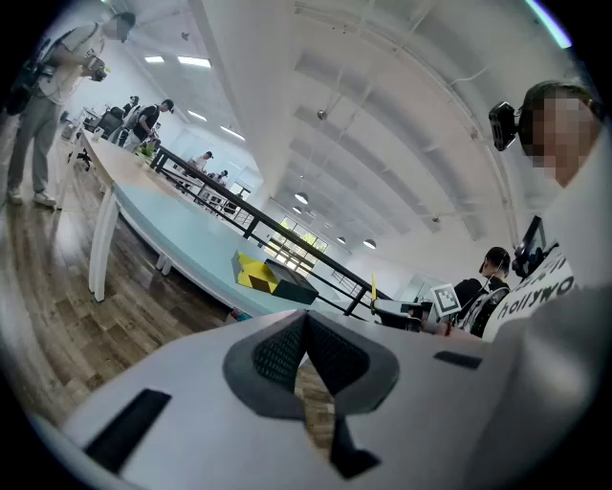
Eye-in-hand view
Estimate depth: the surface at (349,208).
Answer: Estimated at 513.5 centimetres.
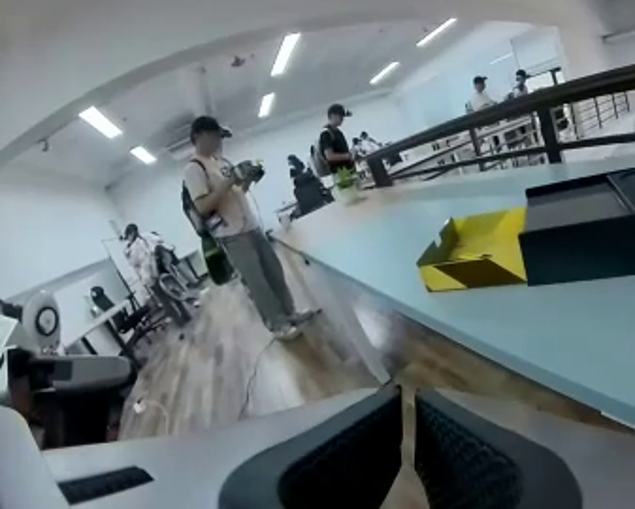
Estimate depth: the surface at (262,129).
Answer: Estimated at 516.0 centimetres.
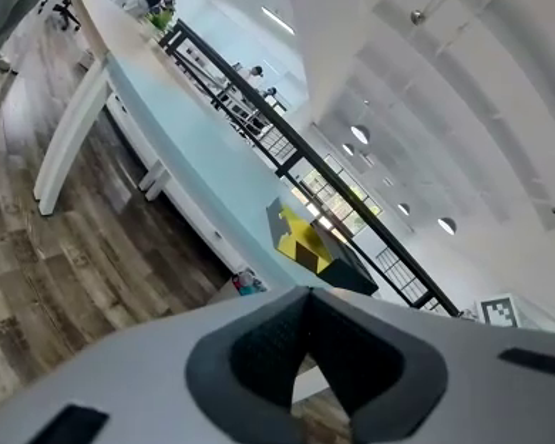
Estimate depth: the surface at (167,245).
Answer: Estimated at 127.1 centimetres.
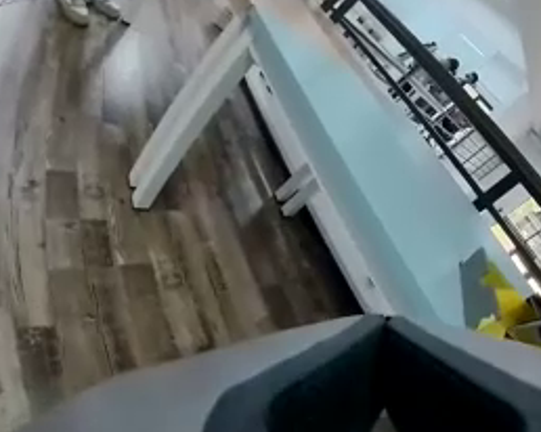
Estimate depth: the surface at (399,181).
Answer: Estimated at 57.8 centimetres.
